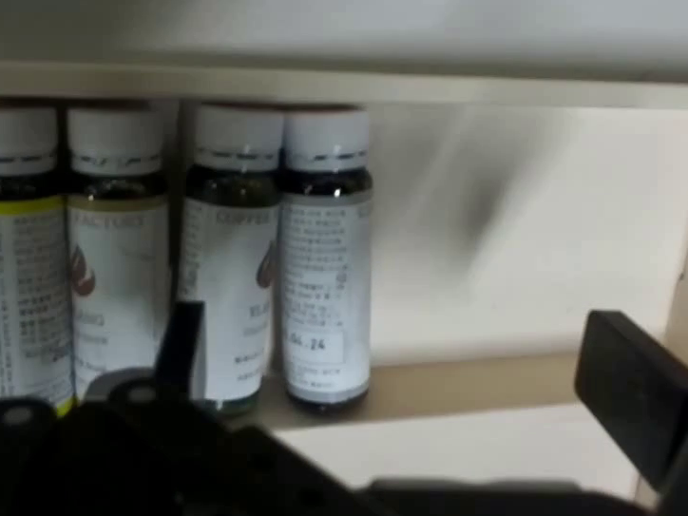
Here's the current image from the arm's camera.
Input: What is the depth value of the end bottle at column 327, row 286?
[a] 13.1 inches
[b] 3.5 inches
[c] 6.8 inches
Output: c
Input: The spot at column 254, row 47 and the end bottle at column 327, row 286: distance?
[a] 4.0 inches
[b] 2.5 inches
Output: b
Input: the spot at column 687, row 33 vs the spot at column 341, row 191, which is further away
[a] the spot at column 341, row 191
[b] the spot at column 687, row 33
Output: b
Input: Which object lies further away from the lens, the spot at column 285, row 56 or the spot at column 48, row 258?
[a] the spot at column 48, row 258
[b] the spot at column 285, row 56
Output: b
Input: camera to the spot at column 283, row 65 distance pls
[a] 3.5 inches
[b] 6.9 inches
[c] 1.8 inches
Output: b
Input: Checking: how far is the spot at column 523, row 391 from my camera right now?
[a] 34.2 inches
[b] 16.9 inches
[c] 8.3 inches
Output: c
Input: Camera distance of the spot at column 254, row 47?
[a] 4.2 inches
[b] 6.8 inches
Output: b
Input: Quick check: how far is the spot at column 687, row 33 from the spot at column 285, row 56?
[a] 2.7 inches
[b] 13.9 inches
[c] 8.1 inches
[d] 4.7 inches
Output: d
